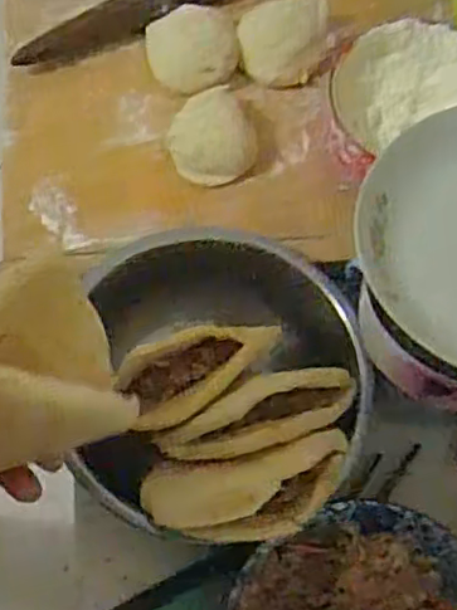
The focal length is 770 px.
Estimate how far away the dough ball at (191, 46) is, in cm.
57.0
